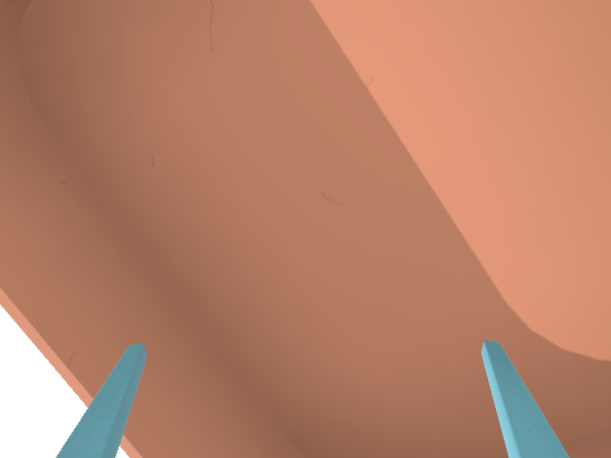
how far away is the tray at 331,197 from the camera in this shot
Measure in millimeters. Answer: 134 millimeters
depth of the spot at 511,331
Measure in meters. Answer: 0.133 meters
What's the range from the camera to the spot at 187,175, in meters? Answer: 0.144 meters
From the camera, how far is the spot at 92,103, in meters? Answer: 0.144 meters
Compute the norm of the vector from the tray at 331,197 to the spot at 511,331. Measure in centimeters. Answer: 5.0 centimeters
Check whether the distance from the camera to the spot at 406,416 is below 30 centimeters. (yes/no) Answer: yes
